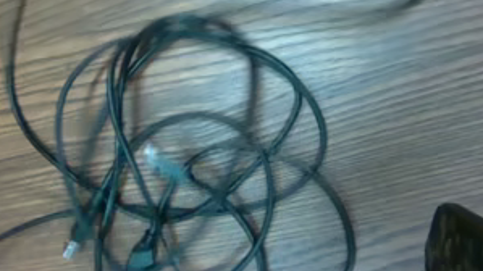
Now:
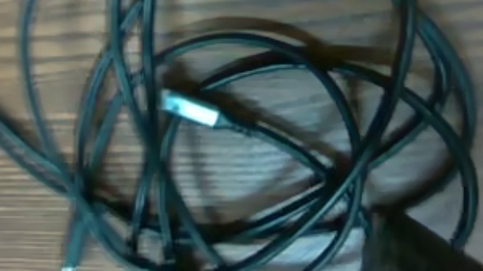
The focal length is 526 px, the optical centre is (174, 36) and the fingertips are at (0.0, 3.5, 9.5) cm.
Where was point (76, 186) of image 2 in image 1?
[74, 188]
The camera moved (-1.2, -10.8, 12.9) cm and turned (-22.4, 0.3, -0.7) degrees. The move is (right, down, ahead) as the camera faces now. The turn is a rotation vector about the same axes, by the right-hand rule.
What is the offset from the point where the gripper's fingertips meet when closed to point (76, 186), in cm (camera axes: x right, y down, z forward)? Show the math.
Same point in image 1: (74, 188)
Lens distortion: small
Corrected for the turn = (74, 188) rotated by (22.4, -0.3, 0.7) degrees = (74, -23)
Shift in y = -23 − 186 = -209 px
Pixels from centre = -23 − 36 = -59 px
Depth = (focal length × move down − pixels from centre × move ahead) ÷ shift = (526 × (-10.8) − (-59) × 12.9) ÷ (-209) = (-5680.8 − (-761.1)) ÷ (-209) = -4919.7 ÷ (-209) = 23.5 cm
Right of the camera = (x − centre x) × depth ÷ focal length = (76 − 174) × 23.5 ÷ 526 = -4.4 cm
Down from the camera = (y − centre y) × depth ÷ focal length = (186 − 36) × 23.5 ÷ 526 = 6.7 cm
Offset = (right, down, depth) − fingertips = (-4.4, 6.7, 23.5) − (0.0, 3.5, 9.5) = (-4.4, 3.2, 14.0) cm
Would closing now pinch that exact spot? no
